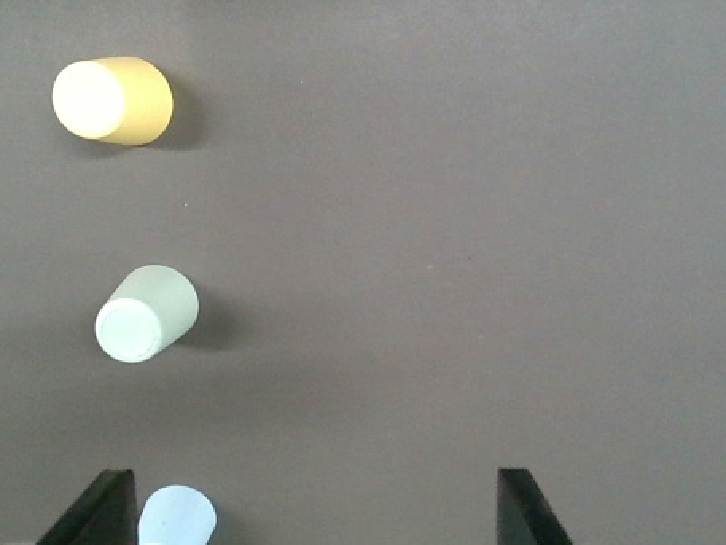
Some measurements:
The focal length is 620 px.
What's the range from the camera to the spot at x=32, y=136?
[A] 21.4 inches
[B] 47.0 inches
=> A
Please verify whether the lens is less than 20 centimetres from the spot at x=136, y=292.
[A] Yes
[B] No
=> B
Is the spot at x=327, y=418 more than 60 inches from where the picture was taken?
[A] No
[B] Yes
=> A
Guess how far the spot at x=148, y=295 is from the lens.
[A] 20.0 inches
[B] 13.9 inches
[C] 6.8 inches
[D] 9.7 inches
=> A
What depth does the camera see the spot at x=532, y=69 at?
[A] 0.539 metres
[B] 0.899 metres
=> A
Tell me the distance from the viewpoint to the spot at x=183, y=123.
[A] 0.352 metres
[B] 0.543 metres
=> B
